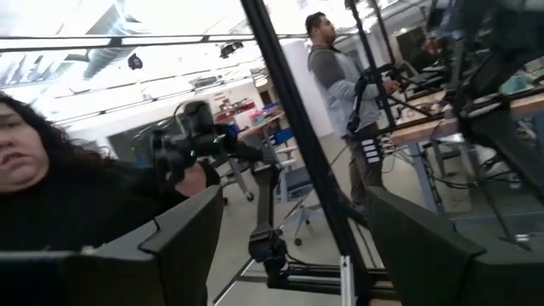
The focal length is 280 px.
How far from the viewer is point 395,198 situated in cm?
9.1

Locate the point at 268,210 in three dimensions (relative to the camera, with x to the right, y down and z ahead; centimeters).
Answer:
(-0.7, 15.5, 72.0)

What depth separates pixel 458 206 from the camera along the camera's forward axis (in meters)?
1.747

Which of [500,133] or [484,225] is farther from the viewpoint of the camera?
[484,225]

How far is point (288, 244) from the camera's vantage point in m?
2.650

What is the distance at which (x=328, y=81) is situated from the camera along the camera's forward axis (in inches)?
85.64

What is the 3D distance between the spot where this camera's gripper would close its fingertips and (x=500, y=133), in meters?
0.596

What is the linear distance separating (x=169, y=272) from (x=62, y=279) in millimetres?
31

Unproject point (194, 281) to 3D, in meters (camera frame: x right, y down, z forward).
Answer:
(-0.022, 0.037, 0.078)

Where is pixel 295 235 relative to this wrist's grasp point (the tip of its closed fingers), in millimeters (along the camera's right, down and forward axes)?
(230, 803, 2591)

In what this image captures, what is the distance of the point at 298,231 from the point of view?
2807 millimetres

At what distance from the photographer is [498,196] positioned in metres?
1.665

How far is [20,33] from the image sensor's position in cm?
241.4

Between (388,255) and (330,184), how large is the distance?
1.559 feet

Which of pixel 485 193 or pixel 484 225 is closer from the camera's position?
pixel 484 225

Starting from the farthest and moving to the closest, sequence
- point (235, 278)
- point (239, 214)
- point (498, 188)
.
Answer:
1. point (239, 214)
2. point (235, 278)
3. point (498, 188)

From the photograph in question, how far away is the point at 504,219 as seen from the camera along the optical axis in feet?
4.959

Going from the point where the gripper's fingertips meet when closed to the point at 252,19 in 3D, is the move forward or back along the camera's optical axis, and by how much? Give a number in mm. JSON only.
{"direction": "forward", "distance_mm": 404}

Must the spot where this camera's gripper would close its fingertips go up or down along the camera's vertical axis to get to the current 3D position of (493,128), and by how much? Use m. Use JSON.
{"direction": "up", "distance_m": 0.062}

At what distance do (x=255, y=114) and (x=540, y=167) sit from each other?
206.16 inches

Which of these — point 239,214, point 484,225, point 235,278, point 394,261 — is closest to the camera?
point 394,261

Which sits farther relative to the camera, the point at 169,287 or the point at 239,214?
the point at 239,214

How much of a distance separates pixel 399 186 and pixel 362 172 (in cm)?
69.6

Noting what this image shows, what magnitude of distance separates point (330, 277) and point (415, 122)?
4.472 feet

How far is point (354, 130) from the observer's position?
1.940 meters

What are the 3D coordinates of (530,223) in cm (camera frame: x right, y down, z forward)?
(142.8, 40.1, 150.6)

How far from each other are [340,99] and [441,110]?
68.9 centimetres
